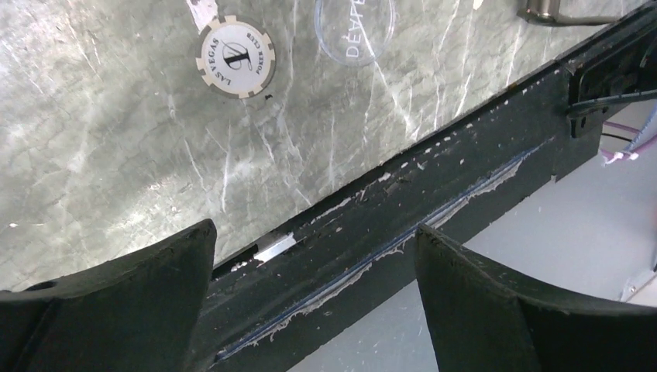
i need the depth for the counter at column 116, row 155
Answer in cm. 16.6 cm.
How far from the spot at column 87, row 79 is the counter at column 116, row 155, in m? 0.037 m.
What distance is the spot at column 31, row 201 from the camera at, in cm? 15.8 cm.
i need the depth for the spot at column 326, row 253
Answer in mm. 251 mm.
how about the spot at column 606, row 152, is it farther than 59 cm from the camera Nope.
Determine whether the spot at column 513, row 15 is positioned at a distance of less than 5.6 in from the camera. Nope.
